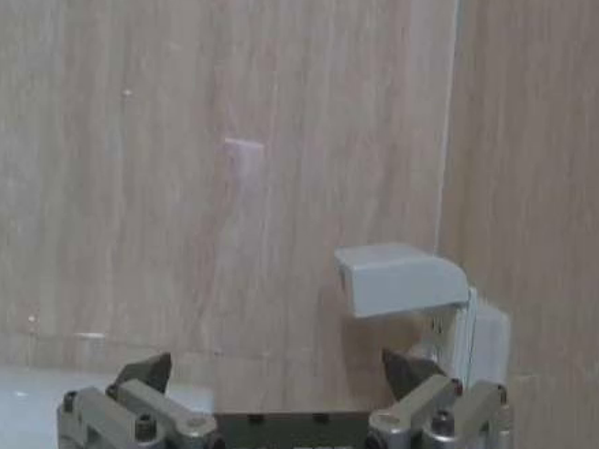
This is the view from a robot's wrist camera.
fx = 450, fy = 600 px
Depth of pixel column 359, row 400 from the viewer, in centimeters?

53.1 cm

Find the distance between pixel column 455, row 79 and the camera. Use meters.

0.555 m

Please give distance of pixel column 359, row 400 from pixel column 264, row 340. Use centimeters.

12.7 cm

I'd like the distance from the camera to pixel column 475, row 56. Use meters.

0.525 m

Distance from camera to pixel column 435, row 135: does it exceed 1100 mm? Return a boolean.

false

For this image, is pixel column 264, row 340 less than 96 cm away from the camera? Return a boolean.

true

